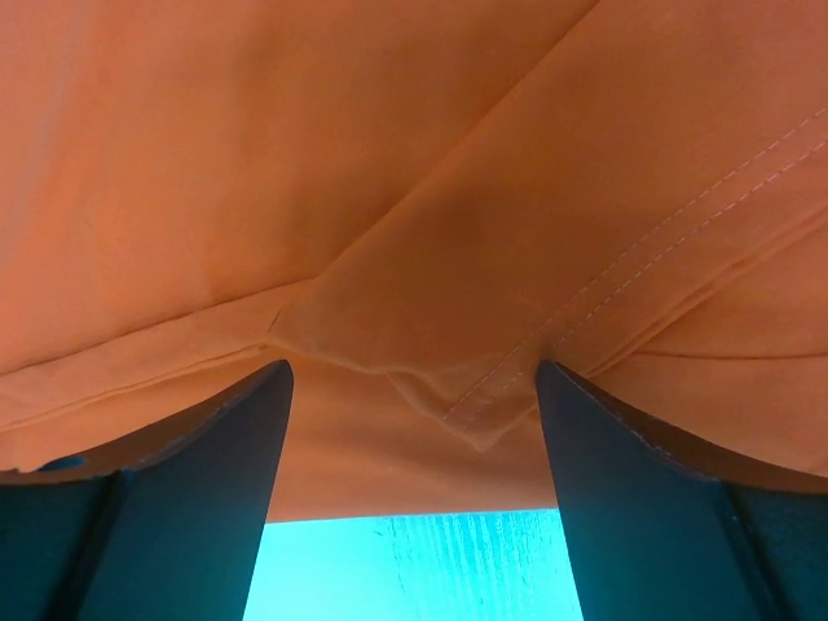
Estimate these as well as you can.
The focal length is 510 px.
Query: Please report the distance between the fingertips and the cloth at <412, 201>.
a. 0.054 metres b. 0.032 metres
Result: a
